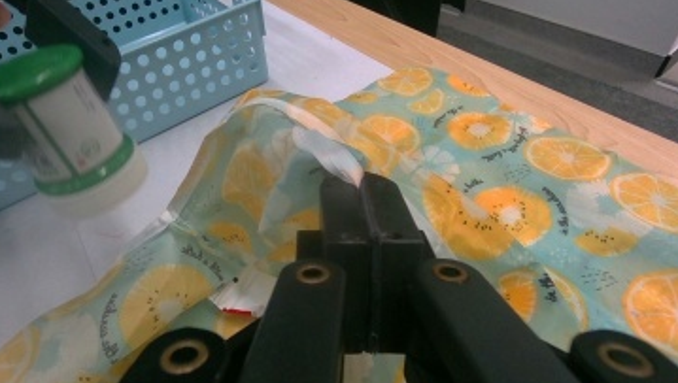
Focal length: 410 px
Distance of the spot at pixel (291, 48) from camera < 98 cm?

yes

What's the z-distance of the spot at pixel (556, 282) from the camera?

23.0 cm

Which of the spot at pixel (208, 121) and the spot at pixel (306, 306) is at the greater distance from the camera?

the spot at pixel (208, 121)

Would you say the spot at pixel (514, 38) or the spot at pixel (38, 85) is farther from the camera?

the spot at pixel (514, 38)

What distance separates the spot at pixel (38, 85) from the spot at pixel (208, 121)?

23.9 cm

